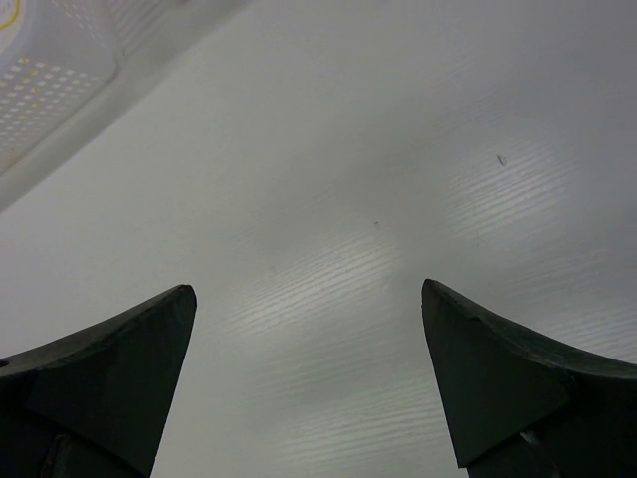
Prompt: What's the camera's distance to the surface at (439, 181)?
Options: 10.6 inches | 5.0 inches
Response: 10.6 inches

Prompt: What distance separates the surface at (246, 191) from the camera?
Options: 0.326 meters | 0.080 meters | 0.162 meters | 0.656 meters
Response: 0.326 meters

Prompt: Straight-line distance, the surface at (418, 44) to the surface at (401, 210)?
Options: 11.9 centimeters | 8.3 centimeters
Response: 11.9 centimeters

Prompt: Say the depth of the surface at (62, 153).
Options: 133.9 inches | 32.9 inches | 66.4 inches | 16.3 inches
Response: 16.3 inches

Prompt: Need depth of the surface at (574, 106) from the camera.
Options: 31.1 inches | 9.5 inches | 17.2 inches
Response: 9.5 inches

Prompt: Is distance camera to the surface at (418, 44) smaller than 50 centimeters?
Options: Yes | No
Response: Yes

